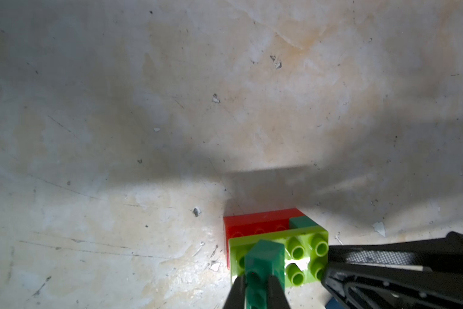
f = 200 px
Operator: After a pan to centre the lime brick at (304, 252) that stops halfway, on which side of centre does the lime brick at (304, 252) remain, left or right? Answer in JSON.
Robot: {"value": "right"}
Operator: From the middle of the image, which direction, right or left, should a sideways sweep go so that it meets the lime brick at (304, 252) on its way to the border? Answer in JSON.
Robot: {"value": "right"}
